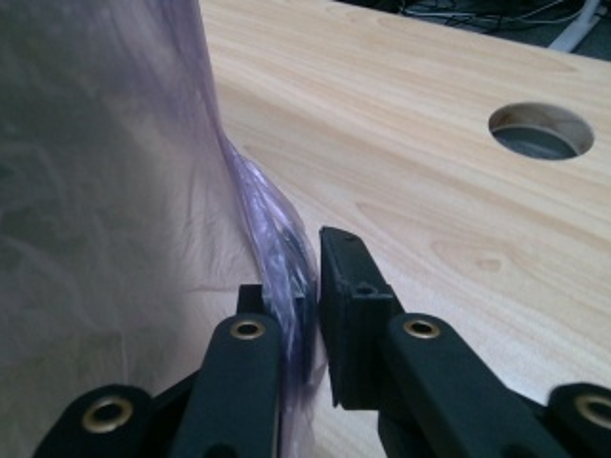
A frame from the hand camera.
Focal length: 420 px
pixel x=405, y=258 camera distance	7.1 inches
range to pixel x=562, y=166	8.3 inches
depth at pixel x=386, y=33	12.1 inches
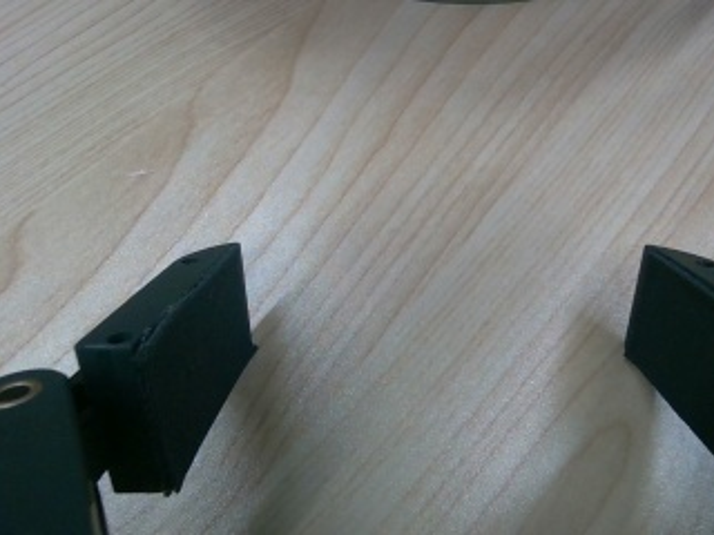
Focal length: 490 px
pixel x=114, y=81 camera distance	5.6 inches
range to pixel x=273, y=166	4.9 inches
depth at pixel x=480, y=513	3.4 inches
